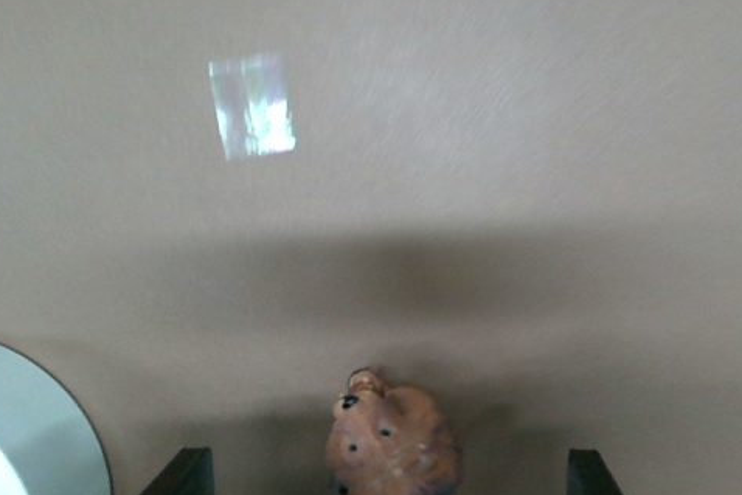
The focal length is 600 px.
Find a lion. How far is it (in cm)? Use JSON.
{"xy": [388, 477], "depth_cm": 13.6}
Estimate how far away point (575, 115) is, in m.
0.19
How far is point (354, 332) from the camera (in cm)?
20.0
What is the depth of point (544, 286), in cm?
19.9
